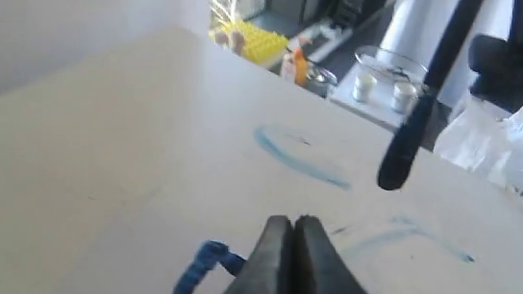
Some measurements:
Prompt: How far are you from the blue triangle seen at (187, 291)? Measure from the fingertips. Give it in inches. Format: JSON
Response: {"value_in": 15}

